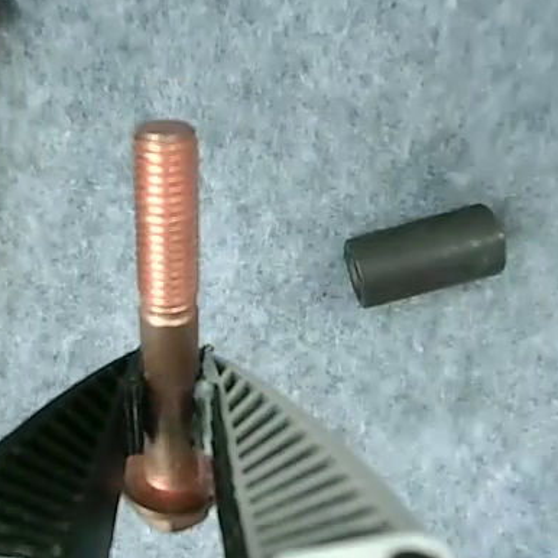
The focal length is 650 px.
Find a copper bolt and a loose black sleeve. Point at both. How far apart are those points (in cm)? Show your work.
Copper bolt: pixel (168, 255), depth ≈ 10.6 cm
Loose black sleeve: pixel (425, 255), depth ≈ 15.4 cm
Offset in the image plane ≈ 5.9 cm
Depth offset = 15.4 − 10.6 = 4.8 cm
Total distance = √(offset in the image plane² + depth offset²) = √(5.9² + 4.8²) = 7.6 cm
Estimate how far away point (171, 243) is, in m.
0.11
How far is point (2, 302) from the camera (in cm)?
17.4
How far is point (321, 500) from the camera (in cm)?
8.7
